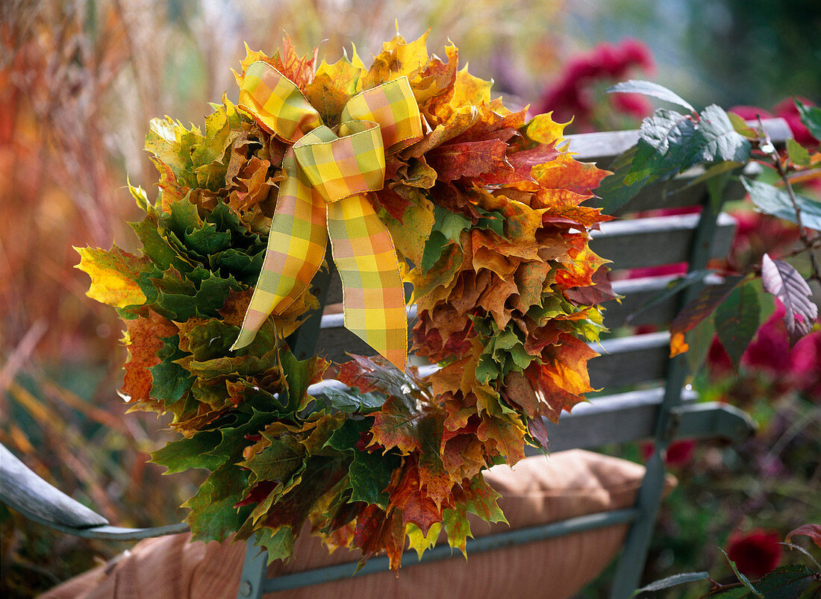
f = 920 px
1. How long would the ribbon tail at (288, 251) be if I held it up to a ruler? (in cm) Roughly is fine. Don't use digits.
Fifteen centimetres.
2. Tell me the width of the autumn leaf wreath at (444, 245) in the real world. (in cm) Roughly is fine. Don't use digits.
Forty centimetres.
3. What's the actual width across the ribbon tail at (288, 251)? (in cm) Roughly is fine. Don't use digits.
Four centimetres.
